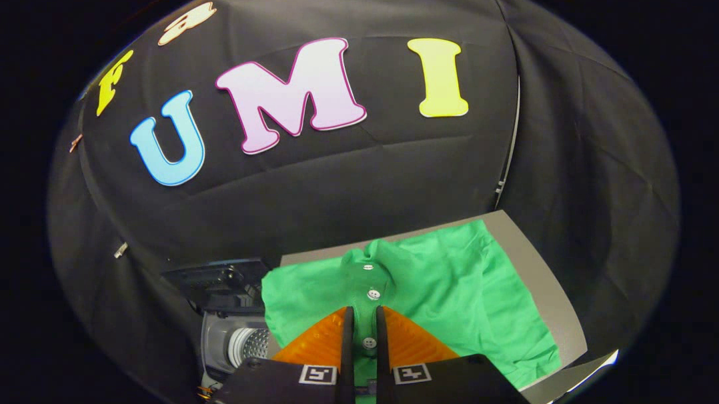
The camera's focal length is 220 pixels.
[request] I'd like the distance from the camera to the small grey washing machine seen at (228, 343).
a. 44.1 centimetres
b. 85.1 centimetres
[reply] a
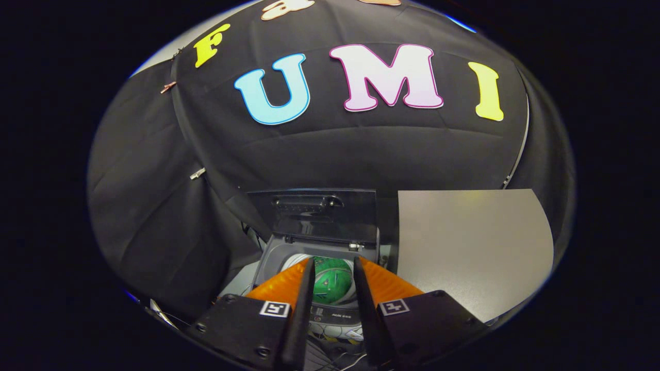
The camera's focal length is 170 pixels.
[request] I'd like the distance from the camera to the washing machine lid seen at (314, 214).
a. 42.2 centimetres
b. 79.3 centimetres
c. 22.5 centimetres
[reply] a
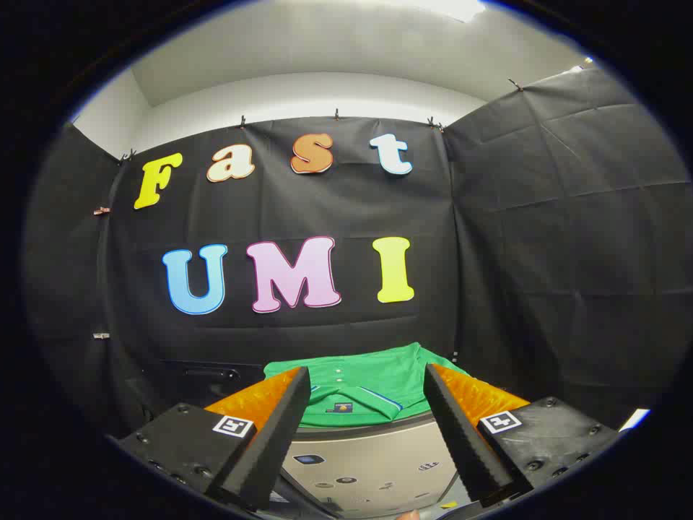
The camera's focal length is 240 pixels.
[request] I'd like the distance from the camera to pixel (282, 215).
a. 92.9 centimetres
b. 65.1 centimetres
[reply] a
